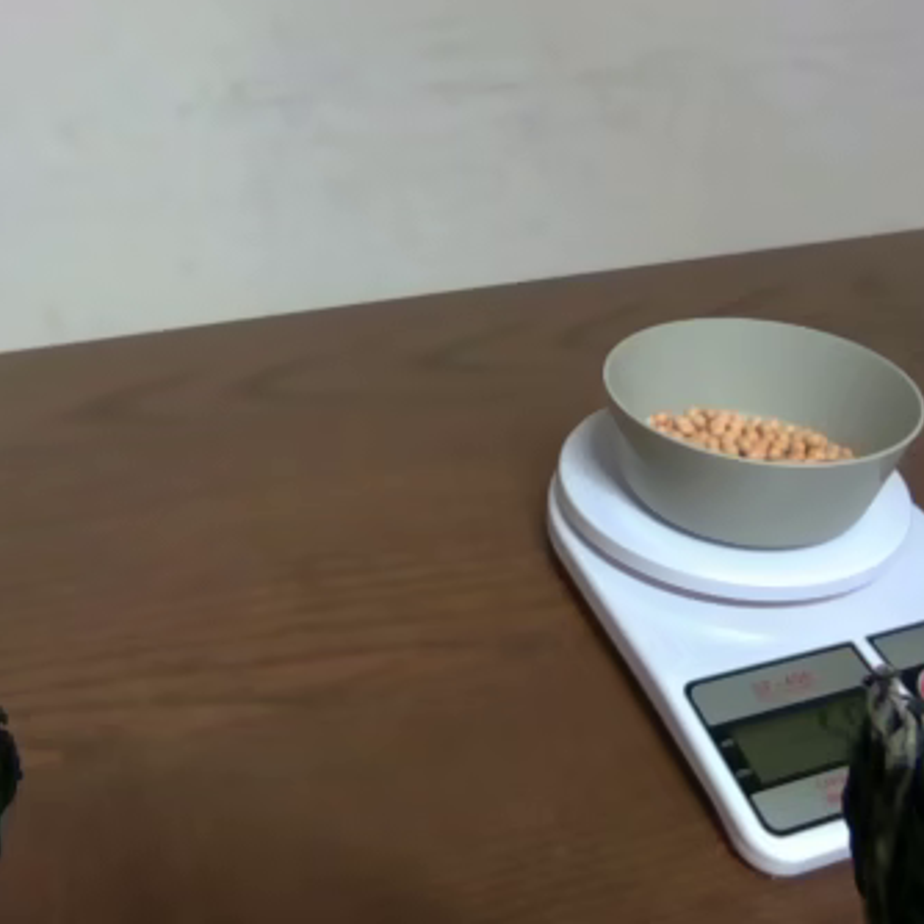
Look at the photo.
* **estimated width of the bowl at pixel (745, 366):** 11 centimetres
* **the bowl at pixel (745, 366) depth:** 40 centimetres
